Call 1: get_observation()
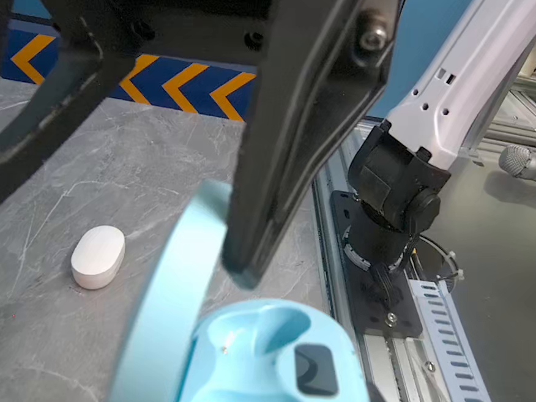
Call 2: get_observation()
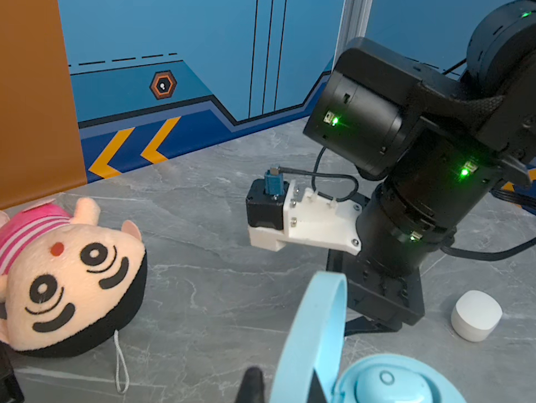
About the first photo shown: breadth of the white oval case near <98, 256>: 4.6 cm
